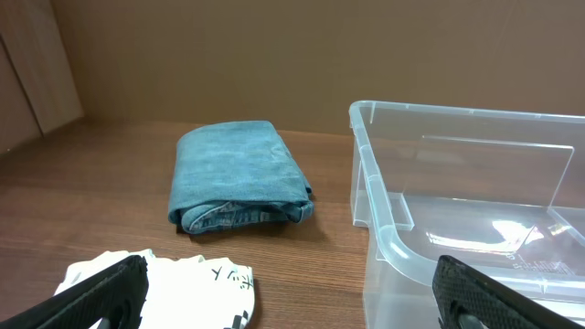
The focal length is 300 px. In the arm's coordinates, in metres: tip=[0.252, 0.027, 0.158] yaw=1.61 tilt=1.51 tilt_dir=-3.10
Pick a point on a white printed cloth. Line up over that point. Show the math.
White printed cloth: at (182, 283)
Where the gripper would land: below the image
Error right in the image: about -0.087 m
Error up in the image: about 0.102 m
Image right, in the arm's axes = (cos(yaw), sin(yaw)) = (cos(1.61), sin(1.61)) = (-0.039, 0.999)
Image up, in the arm's axes = (-sin(yaw), cos(yaw)) = (-0.999, -0.039)
Move = error right * image right + error up * image up = -0.087 * (-0.039, 0.999) + 0.102 * (-0.999, -0.039) = (-0.099, -0.091) m
New position = tip + move = (0.252, 0.027) + (-0.099, -0.091) = (0.153, -0.064) m
Distance to move = sqrt((-0.099)^2 + (-0.091)^2) = 0.134 m
Lined up before the move (within 0.02 m)? 0.134 >= 0.02, so no
